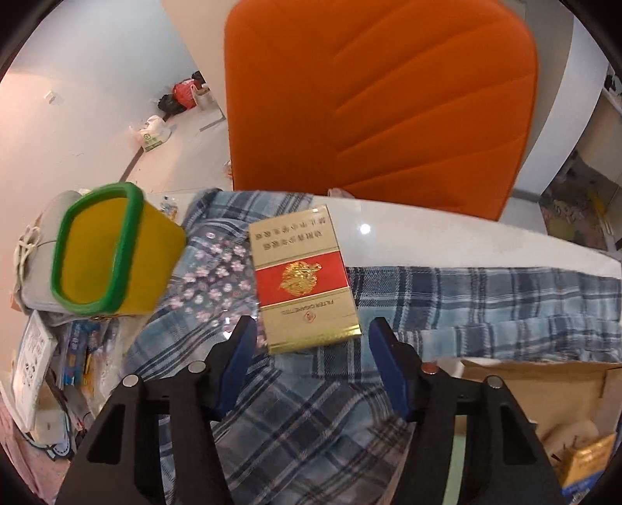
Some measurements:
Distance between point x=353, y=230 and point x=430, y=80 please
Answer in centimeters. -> Approximately 14.0 centimeters
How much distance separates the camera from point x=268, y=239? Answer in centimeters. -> Approximately 14.4 centimeters
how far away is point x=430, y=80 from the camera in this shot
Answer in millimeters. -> Approximately 128 millimeters
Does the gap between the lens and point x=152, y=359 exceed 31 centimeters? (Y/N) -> N
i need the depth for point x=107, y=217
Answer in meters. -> Approximately 0.147 meters
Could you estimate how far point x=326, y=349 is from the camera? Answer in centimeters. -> Approximately 14.2 centimeters
